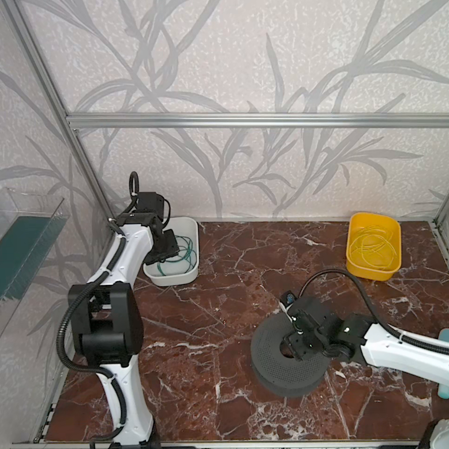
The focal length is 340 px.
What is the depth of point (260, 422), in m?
0.816
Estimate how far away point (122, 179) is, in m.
1.141
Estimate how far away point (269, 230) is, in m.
1.213
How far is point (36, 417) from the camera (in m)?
0.857
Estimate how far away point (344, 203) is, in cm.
123.8
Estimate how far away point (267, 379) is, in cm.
81.6
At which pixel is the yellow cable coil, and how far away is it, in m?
(375, 246), 1.135 m
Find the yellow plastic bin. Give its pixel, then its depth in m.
(373, 249), 1.134 m
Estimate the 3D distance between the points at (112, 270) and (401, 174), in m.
0.954
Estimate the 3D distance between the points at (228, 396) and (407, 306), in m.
0.575
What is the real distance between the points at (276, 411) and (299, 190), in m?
0.705
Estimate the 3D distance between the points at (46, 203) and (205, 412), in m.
0.667
